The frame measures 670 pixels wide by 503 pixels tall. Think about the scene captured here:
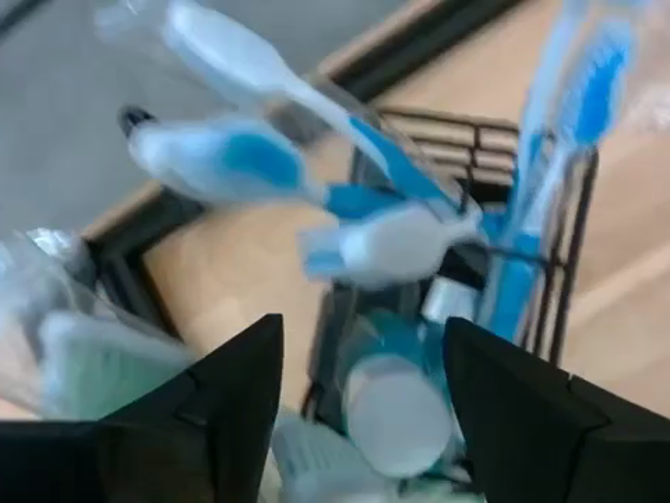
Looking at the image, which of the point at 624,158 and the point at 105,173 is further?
the point at 105,173

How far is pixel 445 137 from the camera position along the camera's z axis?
246mm

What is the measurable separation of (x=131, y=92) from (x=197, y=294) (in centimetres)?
120.7

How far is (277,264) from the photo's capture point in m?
0.26

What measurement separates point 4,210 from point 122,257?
1345mm

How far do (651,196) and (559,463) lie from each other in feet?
0.70

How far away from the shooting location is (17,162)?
130.0 centimetres

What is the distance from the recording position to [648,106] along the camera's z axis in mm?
230

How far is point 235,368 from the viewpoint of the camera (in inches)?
2.91

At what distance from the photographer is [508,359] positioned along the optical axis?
81mm

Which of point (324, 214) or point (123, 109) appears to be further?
point (123, 109)

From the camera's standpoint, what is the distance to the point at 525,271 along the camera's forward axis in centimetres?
15.2

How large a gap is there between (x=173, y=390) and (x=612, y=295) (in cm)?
22.6

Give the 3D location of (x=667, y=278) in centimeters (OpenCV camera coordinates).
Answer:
(16.1, 1.3, 22.2)

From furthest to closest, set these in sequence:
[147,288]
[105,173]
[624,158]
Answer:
[105,173] → [147,288] → [624,158]

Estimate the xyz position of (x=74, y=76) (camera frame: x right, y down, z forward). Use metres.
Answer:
(-0.766, -0.514, 1.298)

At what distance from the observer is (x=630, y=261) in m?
0.23
